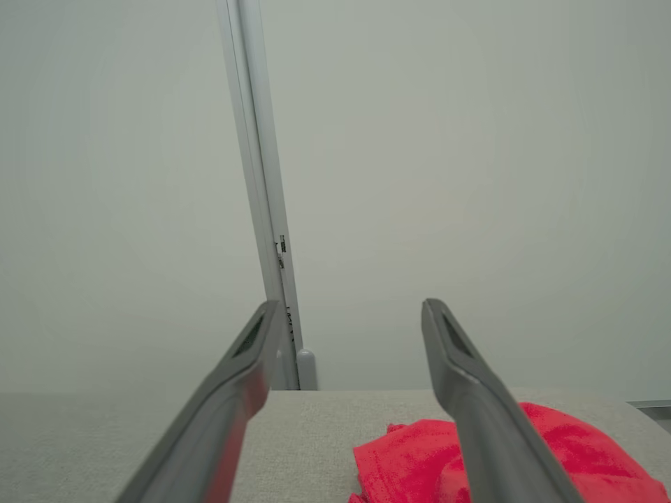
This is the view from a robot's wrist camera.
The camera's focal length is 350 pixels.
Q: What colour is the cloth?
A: The cloth is bright red.
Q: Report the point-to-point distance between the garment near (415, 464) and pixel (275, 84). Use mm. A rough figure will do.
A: 597 millimeters
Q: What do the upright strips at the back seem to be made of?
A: They seem to be made of metal.
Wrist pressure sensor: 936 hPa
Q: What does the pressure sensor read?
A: 936 hPa
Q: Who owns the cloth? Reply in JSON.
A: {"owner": null, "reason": "can't tell from the photo"}
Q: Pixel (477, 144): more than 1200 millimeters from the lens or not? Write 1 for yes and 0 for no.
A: 0
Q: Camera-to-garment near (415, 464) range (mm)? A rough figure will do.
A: 264 millimeters
